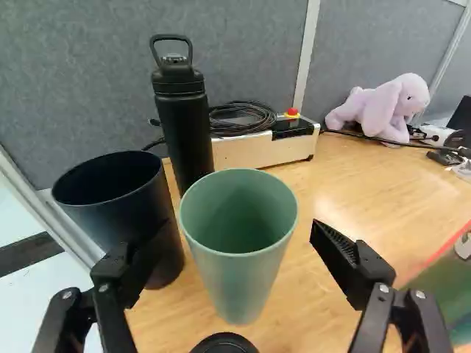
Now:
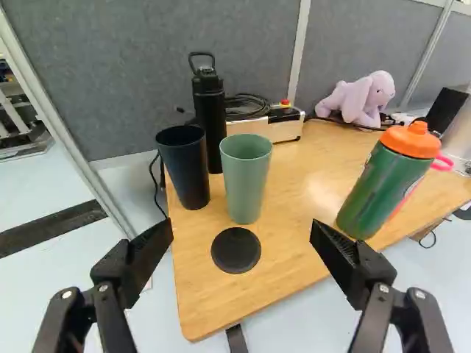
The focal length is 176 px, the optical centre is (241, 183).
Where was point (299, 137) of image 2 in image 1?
[311, 156]
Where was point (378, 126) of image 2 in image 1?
[407, 140]
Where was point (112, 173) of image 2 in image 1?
hidden
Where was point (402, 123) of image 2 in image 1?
[436, 138]
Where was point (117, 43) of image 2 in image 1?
[64, 35]
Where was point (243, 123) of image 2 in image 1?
[238, 141]
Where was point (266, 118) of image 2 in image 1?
[270, 133]
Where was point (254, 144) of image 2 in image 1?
[256, 186]
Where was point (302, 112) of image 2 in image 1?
[317, 126]
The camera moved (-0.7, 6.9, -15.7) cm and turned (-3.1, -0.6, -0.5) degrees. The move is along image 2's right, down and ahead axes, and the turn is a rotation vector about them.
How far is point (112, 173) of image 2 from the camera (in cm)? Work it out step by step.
Same point in image 1: hidden, so can't triangulate
Depth ≈ 69.6 cm
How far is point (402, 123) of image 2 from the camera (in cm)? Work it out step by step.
Same point in image 1: (436, 138)
Lens distortion: too large to triangulate
Depth ≈ 69.6 cm
